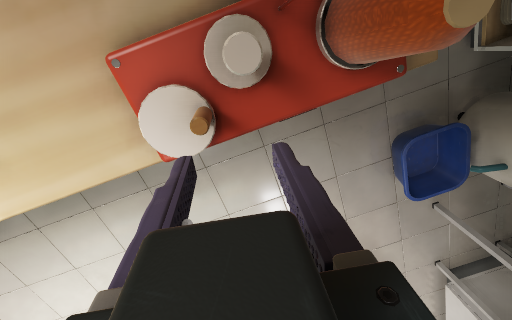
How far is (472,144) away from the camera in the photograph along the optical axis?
1126 millimetres

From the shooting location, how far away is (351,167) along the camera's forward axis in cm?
128.1

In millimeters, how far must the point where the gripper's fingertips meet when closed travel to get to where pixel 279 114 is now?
145

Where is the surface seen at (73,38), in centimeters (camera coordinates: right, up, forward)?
(-19.9, 13.3, 26.9)

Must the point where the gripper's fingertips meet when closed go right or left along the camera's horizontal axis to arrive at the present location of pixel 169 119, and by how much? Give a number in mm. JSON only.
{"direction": "left", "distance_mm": 80}

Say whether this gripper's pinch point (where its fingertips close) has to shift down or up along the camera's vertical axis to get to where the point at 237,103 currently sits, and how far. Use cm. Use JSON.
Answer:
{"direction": "up", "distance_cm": 6.6}

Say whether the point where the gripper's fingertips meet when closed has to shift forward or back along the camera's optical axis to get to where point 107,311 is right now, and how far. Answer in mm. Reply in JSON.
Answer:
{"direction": "back", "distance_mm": 110}

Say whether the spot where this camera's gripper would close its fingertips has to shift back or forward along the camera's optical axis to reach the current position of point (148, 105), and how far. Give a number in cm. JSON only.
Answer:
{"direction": "forward", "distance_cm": 9.5}

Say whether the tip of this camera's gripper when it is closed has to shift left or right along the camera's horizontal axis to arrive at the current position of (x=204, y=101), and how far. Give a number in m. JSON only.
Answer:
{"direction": "left", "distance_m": 0.041}

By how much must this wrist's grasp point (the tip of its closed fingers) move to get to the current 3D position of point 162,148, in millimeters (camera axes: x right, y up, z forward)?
(-93, 13, 115)

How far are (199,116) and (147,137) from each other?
0.088m

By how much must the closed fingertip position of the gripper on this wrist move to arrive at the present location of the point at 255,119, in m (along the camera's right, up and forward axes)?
(0.014, 0.049, 0.127)

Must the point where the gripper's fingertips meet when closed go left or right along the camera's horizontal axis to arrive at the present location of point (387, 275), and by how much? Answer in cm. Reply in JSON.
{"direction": "right", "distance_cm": 4.6}

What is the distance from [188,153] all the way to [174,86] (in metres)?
0.076

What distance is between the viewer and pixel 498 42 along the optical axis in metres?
0.976

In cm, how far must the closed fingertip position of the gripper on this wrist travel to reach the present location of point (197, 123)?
7.7

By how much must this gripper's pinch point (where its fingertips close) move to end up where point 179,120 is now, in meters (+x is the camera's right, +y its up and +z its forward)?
(-0.070, 0.044, 0.104)

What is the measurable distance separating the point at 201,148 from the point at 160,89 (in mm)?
77

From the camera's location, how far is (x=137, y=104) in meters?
0.274

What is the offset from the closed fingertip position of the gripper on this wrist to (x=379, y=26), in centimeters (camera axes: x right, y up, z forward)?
(10.5, 9.7, 1.0)
